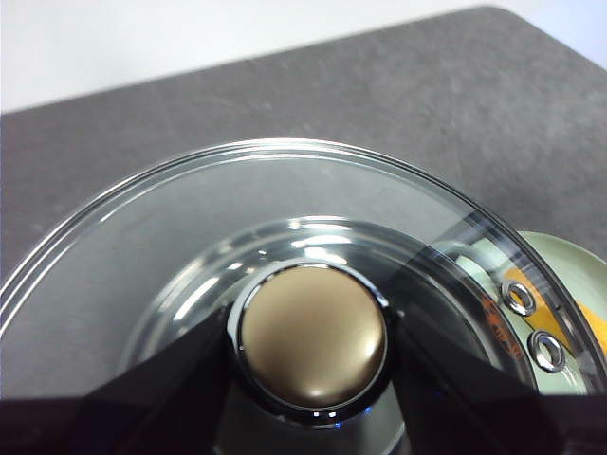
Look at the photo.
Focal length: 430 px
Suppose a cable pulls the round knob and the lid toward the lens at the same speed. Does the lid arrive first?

no

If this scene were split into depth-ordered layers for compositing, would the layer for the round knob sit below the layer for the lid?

no

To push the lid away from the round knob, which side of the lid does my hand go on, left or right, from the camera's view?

right

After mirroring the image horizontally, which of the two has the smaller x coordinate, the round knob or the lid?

the round knob

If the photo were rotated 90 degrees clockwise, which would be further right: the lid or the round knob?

the lid

